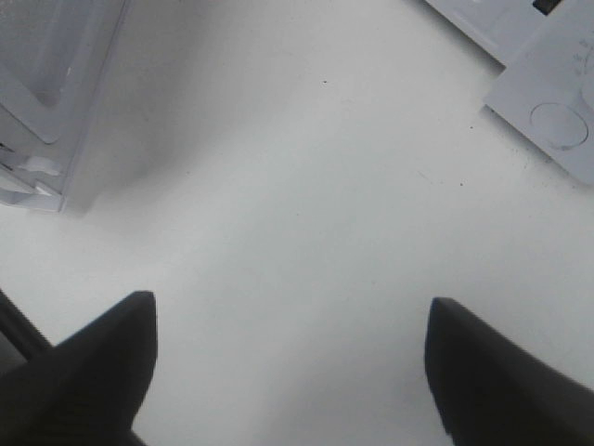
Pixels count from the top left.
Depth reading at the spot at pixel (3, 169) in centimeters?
24.4

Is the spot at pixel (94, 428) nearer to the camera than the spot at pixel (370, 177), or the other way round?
spot at pixel (94, 428)

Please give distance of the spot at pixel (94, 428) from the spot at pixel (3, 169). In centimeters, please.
20.7

